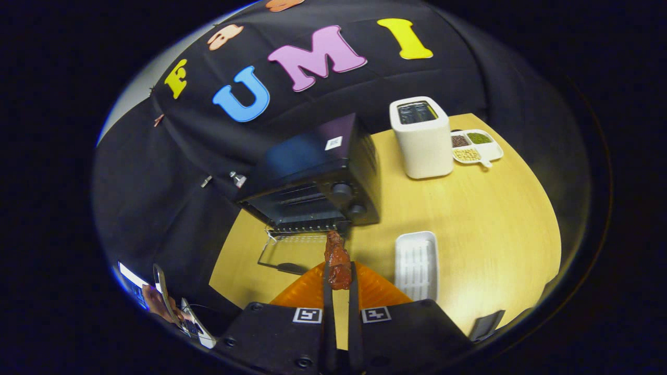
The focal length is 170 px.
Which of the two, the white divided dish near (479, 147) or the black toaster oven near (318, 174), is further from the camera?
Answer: Between the white divided dish near (479, 147) and the black toaster oven near (318, 174), the object deeper in the scene is the white divided dish.
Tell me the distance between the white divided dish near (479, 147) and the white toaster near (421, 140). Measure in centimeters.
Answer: The direct distance between the white divided dish near (479, 147) and the white toaster near (421, 140) works out to 22.9 centimeters.
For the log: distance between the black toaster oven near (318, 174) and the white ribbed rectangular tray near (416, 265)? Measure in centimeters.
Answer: The black toaster oven near (318, 174) and the white ribbed rectangular tray near (416, 265) sit about 24.5 centimeters from each other.
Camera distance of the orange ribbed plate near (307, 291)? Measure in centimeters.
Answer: The z-distance from the camera to the orange ribbed plate near (307, 291) is 8.7 centimeters.
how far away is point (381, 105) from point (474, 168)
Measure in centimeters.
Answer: The straight-line distance between point (474, 168) and point (381, 105) is 49.3 centimeters.
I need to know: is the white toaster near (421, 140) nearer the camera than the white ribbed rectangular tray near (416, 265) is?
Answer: No.
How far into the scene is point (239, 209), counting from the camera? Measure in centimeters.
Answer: The range from the camera to point (239, 209) is 113.0 centimeters.
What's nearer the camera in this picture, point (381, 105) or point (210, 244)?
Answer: Between point (210, 244) and point (381, 105), the nearer to the camera turns out to be point (381, 105).
